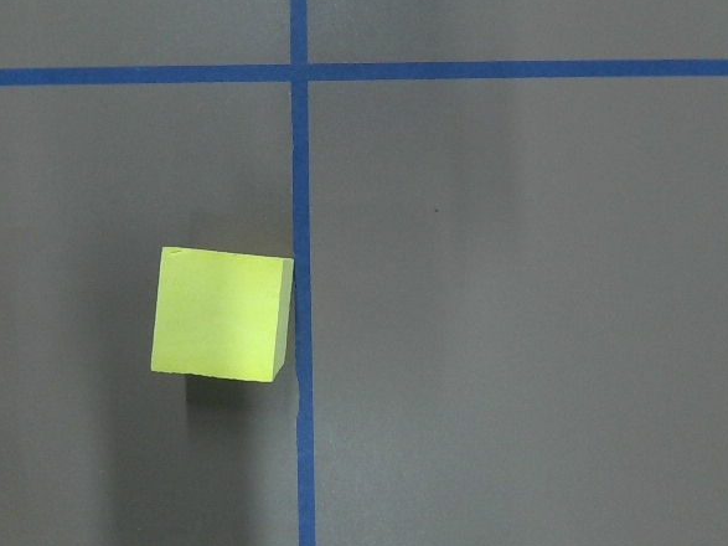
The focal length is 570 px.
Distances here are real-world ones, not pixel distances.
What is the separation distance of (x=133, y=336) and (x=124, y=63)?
0.16m

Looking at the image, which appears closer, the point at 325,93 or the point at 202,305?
the point at 202,305

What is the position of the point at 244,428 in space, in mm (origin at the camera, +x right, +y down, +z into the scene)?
(-72, 94, 345)

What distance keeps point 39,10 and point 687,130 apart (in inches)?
15.58

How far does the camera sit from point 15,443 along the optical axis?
13.43 inches

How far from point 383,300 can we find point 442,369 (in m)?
0.06

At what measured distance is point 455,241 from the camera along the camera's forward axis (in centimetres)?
34.6

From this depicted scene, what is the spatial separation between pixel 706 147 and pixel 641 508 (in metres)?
0.22

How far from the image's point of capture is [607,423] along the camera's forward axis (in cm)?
35.2

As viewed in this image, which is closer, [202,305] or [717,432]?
[202,305]

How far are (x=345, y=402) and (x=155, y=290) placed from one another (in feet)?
0.43

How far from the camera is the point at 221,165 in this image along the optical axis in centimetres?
34.1

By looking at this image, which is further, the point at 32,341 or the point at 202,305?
the point at 32,341

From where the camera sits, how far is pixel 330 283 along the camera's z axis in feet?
1.13

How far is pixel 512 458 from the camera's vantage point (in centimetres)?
35.1

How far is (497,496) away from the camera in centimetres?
35.1

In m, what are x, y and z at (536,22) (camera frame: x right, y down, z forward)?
(0.104, -0.150, 0.344)

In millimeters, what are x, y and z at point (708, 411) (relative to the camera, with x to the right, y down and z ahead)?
(212, 85, 353)

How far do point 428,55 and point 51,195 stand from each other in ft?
0.79

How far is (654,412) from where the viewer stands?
353 mm

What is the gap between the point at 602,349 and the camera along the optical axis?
35.1 cm
